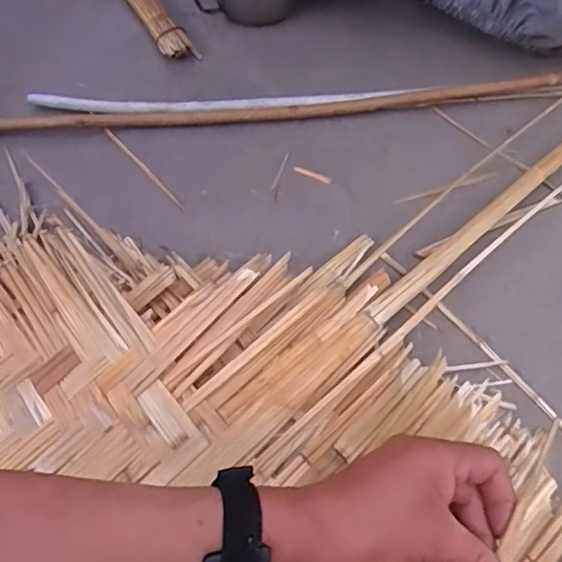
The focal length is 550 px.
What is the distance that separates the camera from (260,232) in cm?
59.0

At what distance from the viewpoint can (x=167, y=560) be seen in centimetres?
28.8

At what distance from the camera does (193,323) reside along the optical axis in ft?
1.568

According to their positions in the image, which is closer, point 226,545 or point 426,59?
point 226,545

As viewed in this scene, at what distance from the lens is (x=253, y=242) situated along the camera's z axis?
1.904ft

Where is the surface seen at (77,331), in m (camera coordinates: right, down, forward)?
(-0.182, 0.045, 0.495)

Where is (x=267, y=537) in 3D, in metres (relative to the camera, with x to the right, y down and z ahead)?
(-0.007, 0.131, 0.300)

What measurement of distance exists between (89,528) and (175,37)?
2.049 ft

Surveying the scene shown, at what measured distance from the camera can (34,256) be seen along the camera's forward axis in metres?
0.541

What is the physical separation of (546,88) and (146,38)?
0.539m

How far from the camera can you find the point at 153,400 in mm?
466

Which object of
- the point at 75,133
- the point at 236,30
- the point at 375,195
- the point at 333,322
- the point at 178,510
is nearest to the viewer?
the point at 178,510

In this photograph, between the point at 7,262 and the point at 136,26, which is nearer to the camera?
the point at 7,262

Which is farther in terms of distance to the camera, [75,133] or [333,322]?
[75,133]

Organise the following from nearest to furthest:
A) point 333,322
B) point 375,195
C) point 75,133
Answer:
point 333,322
point 375,195
point 75,133

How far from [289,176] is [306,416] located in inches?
11.25

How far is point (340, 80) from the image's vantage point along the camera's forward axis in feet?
2.442

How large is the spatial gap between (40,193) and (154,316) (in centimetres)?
24.2

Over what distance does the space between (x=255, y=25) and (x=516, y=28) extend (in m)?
0.343

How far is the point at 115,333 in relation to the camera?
0.489 metres

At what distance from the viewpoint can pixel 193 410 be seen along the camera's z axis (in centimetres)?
46.2

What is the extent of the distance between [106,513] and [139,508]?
0.052 ft

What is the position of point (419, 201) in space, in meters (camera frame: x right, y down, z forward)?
(0.147, -0.086, 0.593)
